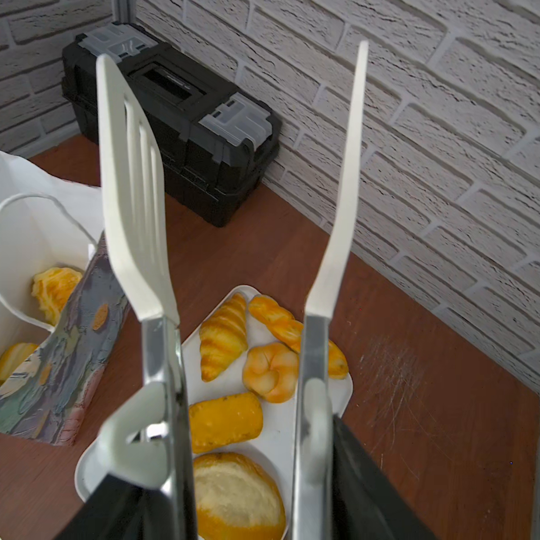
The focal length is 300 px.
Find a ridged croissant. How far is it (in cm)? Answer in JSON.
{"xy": [222, 329], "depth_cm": 48.3}
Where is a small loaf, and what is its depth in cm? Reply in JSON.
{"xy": [226, 420], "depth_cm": 42.1}
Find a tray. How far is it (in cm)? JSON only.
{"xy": [271, 448], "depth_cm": 45.9}
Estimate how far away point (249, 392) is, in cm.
49.0
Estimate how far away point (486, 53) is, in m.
0.403
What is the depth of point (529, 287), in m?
0.536
